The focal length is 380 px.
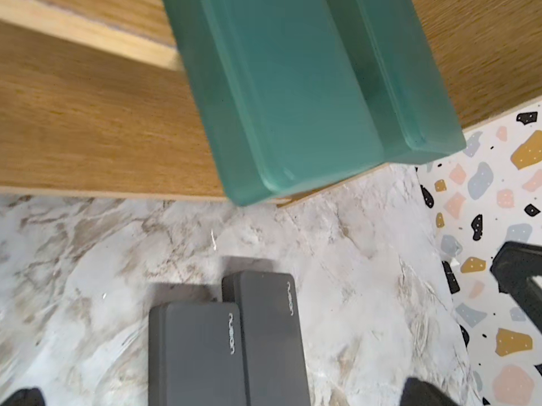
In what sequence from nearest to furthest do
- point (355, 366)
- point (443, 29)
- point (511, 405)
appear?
point (443, 29) → point (355, 366) → point (511, 405)

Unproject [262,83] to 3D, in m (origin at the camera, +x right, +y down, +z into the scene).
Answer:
(-0.003, -0.034, 0.116)

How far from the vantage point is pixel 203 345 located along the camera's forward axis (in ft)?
0.90

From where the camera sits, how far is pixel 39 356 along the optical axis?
0.711 ft

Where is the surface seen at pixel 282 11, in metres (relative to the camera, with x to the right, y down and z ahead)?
(0.003, -0.064, 0.136)

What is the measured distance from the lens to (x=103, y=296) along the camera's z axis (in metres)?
0.26

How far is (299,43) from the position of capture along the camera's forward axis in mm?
139

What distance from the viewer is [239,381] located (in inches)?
11.32

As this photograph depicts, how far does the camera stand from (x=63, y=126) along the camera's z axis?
242 millimetres

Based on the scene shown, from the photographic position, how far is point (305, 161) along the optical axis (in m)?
0.12

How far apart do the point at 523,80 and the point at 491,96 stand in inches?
0.76

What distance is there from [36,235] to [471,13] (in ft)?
1.11

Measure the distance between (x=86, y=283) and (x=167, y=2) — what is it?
19.2 cm

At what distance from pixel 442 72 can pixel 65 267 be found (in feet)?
1.01

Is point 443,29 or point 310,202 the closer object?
point 443,29

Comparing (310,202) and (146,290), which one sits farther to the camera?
(310,202)

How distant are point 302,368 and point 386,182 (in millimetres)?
361

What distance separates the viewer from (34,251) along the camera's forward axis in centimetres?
23.0

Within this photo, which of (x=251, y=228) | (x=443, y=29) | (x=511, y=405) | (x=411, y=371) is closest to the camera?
(x=443, y=29)

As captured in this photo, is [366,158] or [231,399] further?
[231,399]

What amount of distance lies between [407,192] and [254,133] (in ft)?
1.99

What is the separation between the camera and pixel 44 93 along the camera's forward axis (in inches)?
9.39

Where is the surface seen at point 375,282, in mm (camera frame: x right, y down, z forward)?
(129, 95, 515)
